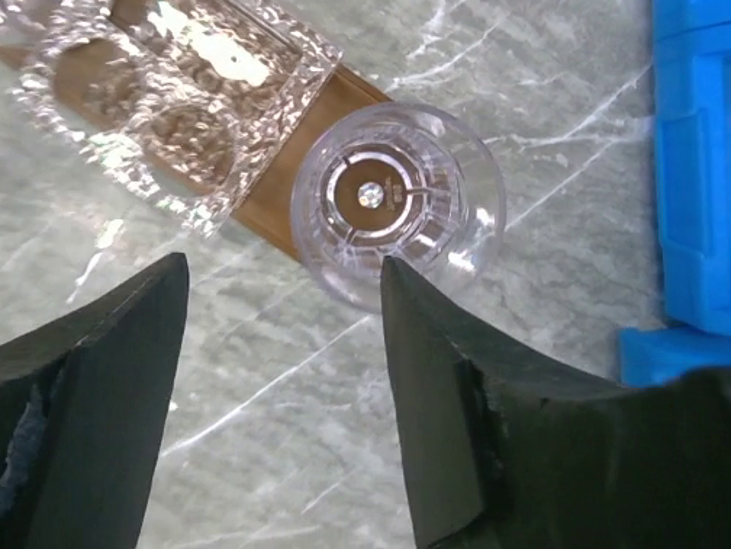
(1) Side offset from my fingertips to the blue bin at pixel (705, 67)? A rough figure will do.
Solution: Just about 20cm to the right.
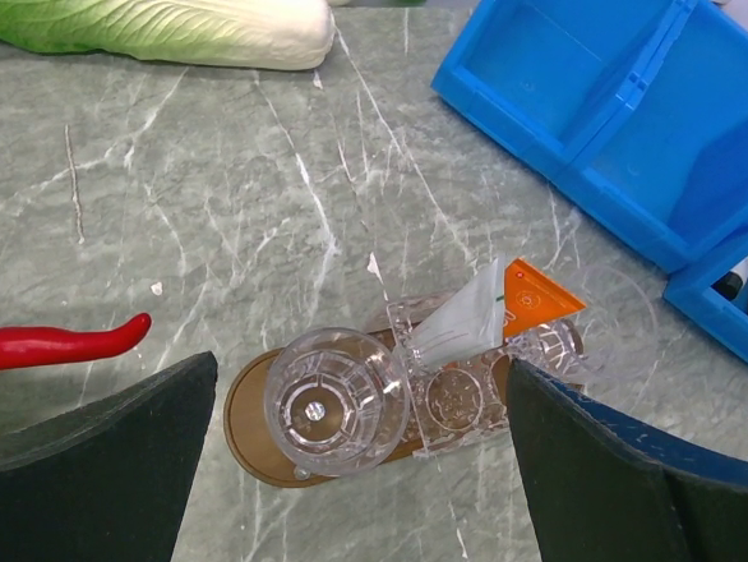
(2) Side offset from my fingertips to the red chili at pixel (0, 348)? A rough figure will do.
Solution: Just about 18cm to the left.
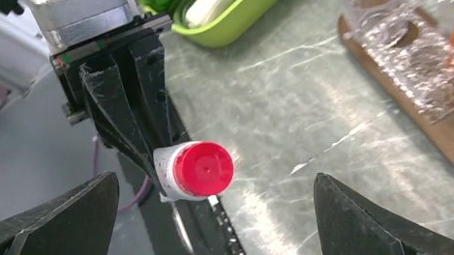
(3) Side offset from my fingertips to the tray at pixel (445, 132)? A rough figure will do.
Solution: Just about 24cm to the right.
